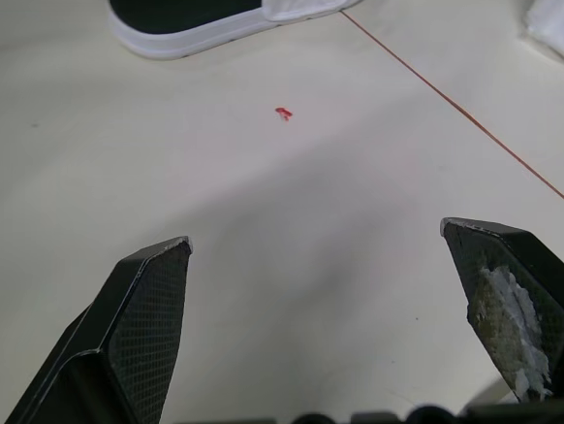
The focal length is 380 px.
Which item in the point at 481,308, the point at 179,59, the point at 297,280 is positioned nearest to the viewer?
the point at 481,308

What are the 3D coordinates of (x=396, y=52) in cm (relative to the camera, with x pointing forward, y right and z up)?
(30.5, 9.3, 12.9)

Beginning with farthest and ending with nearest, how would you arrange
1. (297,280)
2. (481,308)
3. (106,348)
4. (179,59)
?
(179,59) > (297,280) > (481,308) > (106,348)

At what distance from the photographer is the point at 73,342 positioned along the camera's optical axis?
61 millimetres

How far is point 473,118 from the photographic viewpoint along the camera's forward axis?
0.28 m

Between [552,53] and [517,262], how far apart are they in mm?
355

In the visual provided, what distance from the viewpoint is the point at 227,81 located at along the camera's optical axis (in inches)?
10.44

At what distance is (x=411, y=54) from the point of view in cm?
30.6

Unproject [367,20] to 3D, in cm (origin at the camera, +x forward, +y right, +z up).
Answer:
(31.9, 7.3, 16.2)

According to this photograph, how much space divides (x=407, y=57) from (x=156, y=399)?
0.31 meters

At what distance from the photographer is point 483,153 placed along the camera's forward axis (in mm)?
266

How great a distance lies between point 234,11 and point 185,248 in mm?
231

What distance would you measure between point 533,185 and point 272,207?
186 mm

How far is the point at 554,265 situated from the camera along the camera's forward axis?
67mm

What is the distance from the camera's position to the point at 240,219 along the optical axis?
0.21m

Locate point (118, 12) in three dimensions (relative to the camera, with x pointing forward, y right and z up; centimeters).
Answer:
(26.1, -11.3, 13.8)

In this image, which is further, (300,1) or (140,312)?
(300,1)

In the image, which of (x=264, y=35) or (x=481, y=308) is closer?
(x=481, y=308)

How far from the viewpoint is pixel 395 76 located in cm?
29.2

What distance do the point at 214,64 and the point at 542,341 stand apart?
10.27 inches

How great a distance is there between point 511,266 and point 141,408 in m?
0.07

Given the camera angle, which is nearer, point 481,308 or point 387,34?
point 481,308

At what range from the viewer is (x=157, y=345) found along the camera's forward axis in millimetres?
76
